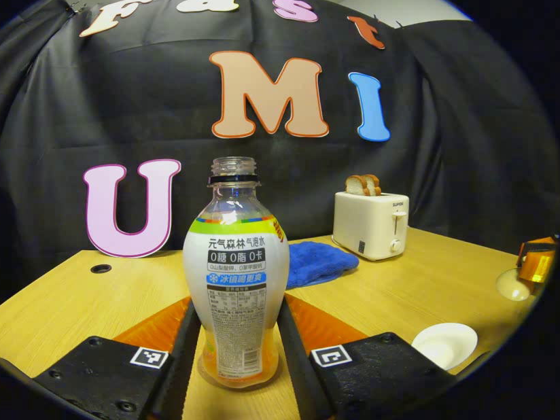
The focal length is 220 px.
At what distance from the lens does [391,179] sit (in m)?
0.717

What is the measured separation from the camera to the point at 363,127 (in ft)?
2.146

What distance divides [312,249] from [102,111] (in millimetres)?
671

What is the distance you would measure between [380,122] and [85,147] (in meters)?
0.948

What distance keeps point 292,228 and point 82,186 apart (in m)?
0.630

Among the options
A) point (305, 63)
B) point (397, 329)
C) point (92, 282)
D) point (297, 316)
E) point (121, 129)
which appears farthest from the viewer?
point (305, 63)

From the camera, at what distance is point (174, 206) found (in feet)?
1.715

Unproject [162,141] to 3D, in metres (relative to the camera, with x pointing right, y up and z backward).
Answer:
(-0.299, 0.203, -0.476)

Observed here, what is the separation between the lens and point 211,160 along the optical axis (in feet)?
1.752

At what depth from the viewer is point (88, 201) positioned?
1.346 feet

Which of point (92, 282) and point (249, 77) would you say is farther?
point (249, 77)

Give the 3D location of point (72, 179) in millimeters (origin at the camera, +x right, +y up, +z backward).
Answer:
(-554, 92, -382)

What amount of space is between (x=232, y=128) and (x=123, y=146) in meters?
0.304

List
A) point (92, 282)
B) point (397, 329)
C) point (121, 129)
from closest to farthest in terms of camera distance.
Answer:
1. point (397, 329)
2. point (92, 282)
3. point (121, 129)

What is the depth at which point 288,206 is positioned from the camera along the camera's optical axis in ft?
2.089

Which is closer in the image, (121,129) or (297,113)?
(121,129)

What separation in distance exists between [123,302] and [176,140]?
1.482 feet

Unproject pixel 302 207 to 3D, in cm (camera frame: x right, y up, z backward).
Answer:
(6.7, 0.8, -65.2)

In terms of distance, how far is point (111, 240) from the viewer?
43.6 cm

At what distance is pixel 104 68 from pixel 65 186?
42.7 centimetres

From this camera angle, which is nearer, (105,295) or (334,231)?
(105,295)

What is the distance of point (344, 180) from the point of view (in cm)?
68.2

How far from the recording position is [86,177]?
1.320 feet
